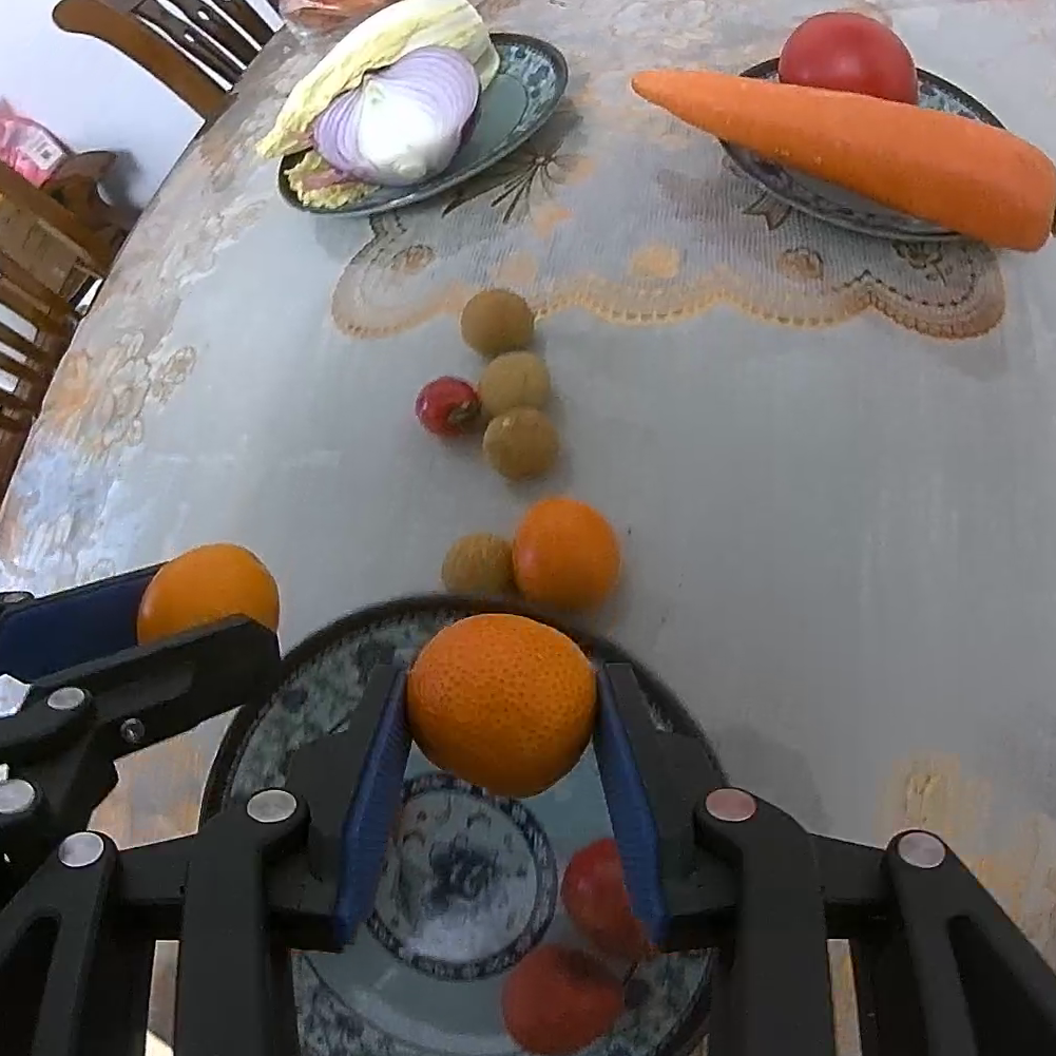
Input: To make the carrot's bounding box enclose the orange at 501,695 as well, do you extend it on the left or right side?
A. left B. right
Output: A
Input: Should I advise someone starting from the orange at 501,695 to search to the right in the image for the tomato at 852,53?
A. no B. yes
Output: B
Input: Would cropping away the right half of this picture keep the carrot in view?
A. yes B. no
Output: B
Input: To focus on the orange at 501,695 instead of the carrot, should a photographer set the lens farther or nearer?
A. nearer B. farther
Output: A
